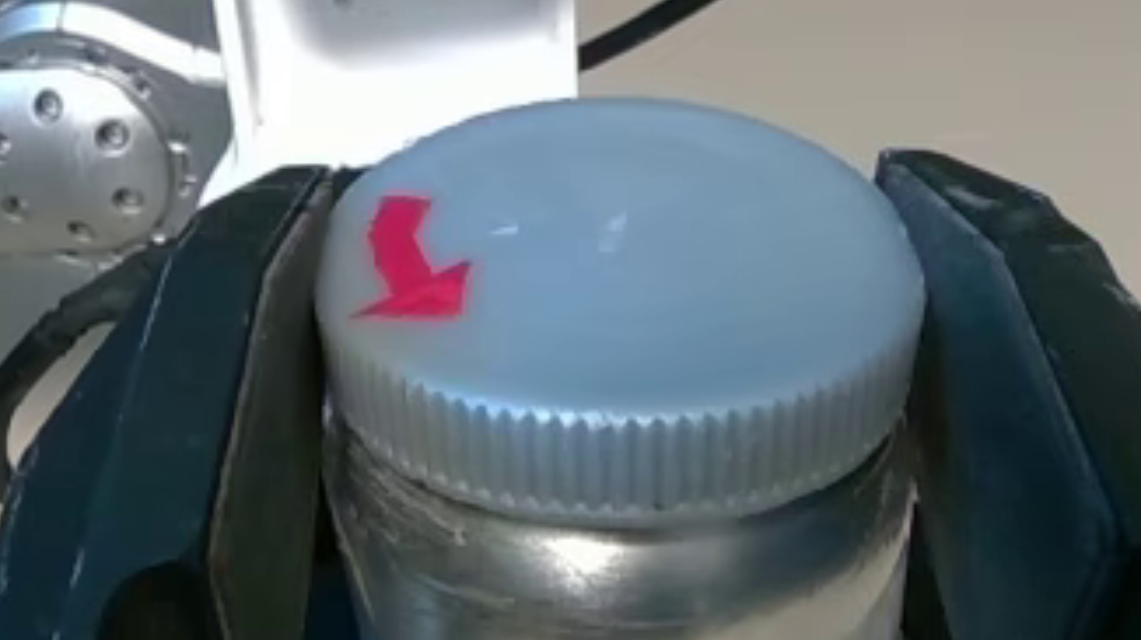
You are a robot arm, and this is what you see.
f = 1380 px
| required jaw opening for the grey cap | 45 millimeters |
| depth to the curved red arrow | 105 millimeters |
| depth at the grey cap | 101 millimeters |
